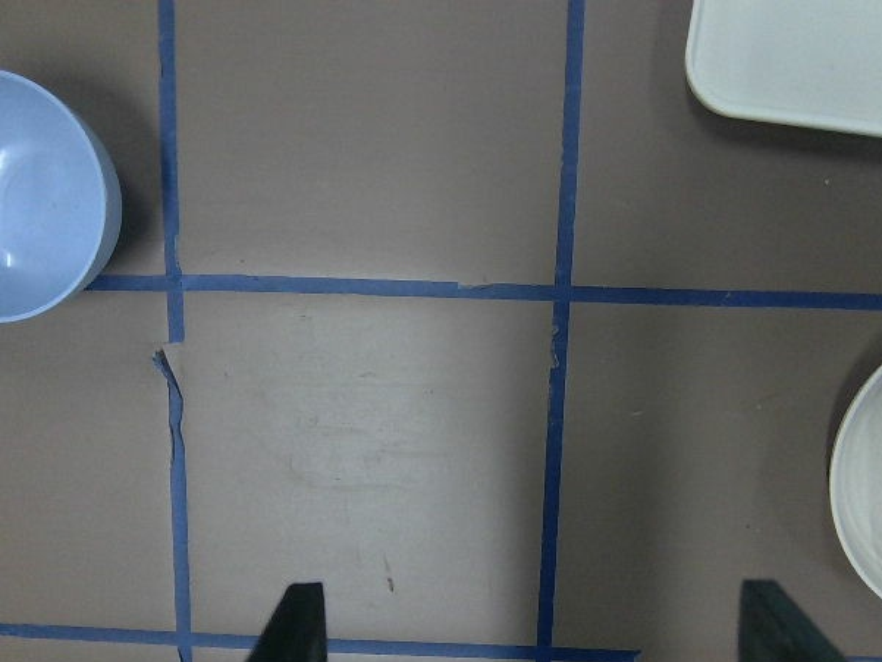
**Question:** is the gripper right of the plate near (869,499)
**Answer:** no

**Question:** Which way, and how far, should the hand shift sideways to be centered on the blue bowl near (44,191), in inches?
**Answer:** From here, 10.8 inches to the left.

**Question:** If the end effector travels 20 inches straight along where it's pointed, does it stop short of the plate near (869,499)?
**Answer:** no

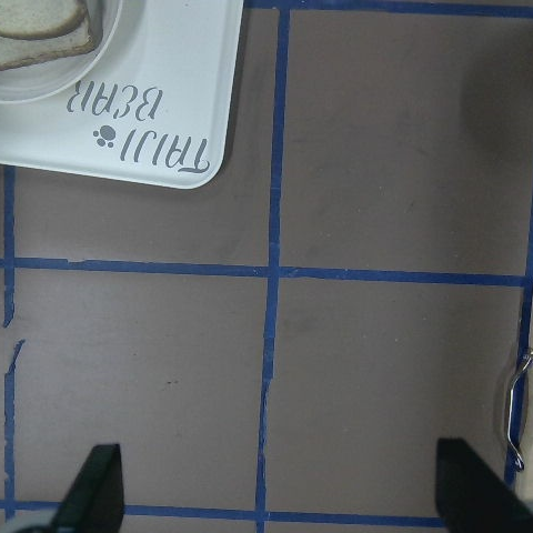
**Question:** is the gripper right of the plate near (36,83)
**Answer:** yes

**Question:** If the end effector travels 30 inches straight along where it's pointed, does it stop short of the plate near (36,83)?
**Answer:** no

